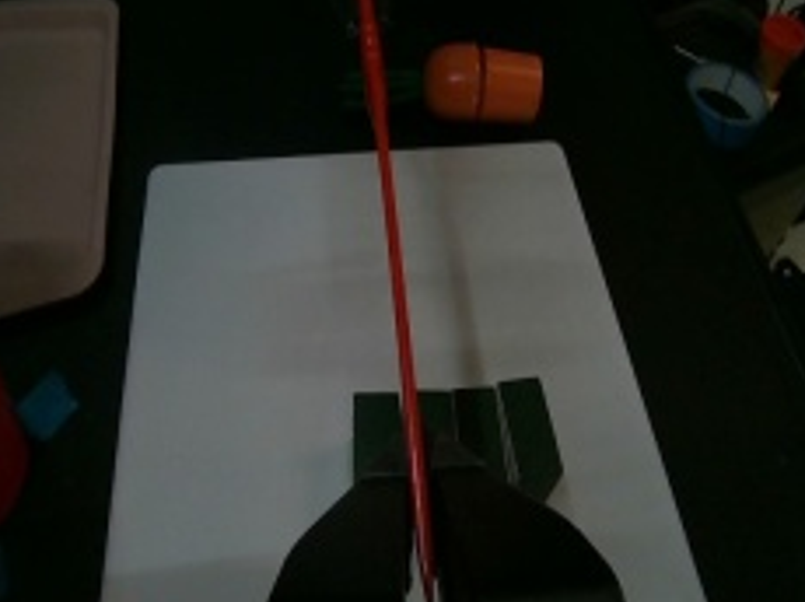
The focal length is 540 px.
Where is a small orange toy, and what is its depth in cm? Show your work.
Position in the image: (484, 75)
Edges: (425, 82), (540, 82)
Span in the image = 540 − 425 = 115 px
True span ≈ 7.5 cm
Depth = focal length × true span ÷ span in the image = 540 × 7.5 ÷ 115 = 35.2 cm
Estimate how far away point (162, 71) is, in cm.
38.6
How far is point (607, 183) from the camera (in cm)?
36.6
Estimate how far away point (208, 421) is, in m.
0.282
